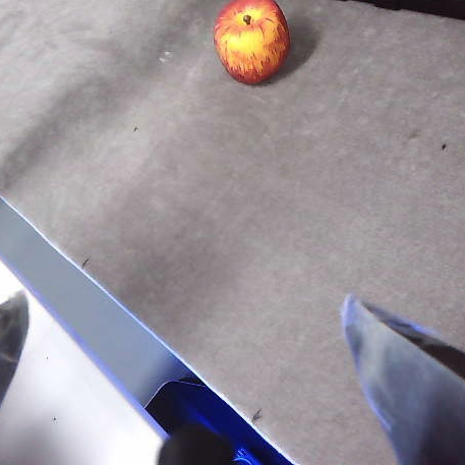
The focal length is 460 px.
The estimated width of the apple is 6.7 centimetres.
